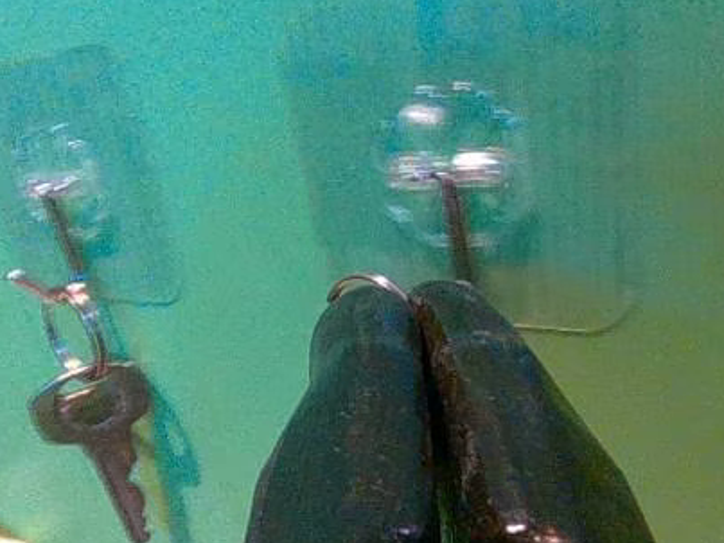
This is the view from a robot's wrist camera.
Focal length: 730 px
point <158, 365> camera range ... 0.17m
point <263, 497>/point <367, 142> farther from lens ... point <367, 142>
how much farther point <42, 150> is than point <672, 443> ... 0.04m
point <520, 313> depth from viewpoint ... 0.12m
